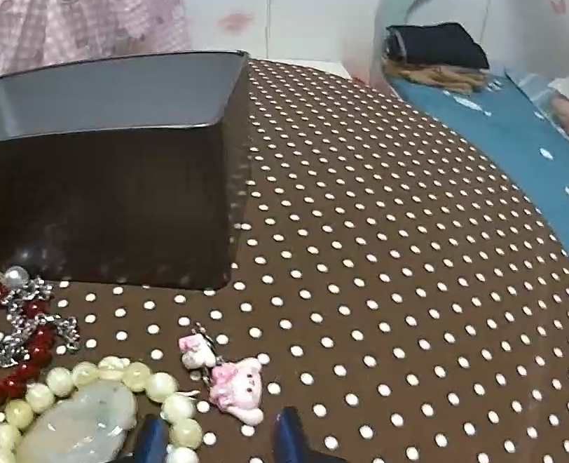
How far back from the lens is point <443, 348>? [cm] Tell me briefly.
Looking through the camera, point <443, 348> is about 15.1 cm away.
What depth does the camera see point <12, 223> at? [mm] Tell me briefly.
The range from the camera to point <12, 223> is 148 mm.
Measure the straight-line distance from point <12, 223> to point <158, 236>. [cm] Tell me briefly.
Taking depth into account, point <12, 223> and point <158, 236> are 6.1 cm apart.
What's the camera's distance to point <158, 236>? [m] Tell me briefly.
Looking through the camera, point <158, 236> is about 0.151 m away.
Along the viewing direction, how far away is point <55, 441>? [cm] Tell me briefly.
The distance from the camera to point <55, 441> is 10.3 cm.
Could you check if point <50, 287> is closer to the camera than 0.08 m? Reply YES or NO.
NO
